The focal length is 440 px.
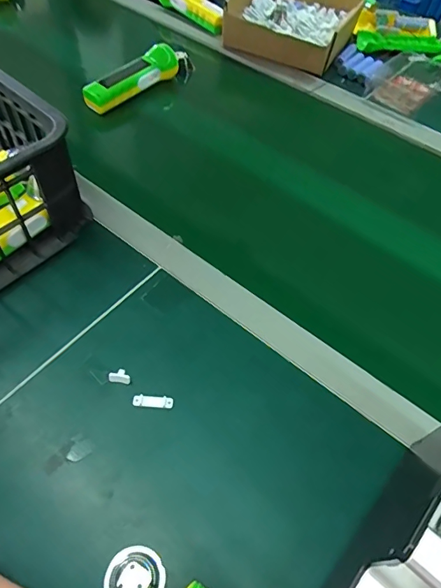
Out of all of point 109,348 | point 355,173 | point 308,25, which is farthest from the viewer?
point 355,173

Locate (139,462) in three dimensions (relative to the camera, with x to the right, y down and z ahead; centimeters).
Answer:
(-7.0, 14.7, 38.2)

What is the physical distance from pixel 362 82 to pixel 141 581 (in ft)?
2.652

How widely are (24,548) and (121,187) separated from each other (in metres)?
0.831

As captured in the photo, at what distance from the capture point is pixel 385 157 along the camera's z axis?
41.57 inches

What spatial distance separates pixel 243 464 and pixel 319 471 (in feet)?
0.212

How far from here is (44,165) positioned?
42.8cm

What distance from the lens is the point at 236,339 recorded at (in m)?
0.447

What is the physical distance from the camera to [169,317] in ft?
1.542

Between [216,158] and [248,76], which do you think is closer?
[248,76]

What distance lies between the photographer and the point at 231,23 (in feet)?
2.629

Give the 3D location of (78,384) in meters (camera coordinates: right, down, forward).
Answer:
(-0.136, 0.086, 0.420)

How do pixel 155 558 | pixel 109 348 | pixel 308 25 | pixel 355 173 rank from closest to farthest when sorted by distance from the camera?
1. pixel 155 558
2. pixel 109 348
3. pixel 308 25
4. pixel 355 173

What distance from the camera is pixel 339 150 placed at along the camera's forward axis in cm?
109.9

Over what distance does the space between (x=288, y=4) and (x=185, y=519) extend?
95.7 cm

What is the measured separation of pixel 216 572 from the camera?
1.119 ft

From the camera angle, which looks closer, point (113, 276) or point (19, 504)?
point (19, 504)

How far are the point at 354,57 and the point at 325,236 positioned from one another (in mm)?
502

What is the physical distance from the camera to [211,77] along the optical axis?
0.911 m

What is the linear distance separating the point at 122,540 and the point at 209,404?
13.1cm

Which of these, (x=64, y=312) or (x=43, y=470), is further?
(x=64, y=312)

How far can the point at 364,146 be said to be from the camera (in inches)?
42.19

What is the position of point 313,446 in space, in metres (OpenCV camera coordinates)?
(0.082, 0.133, 0.384)
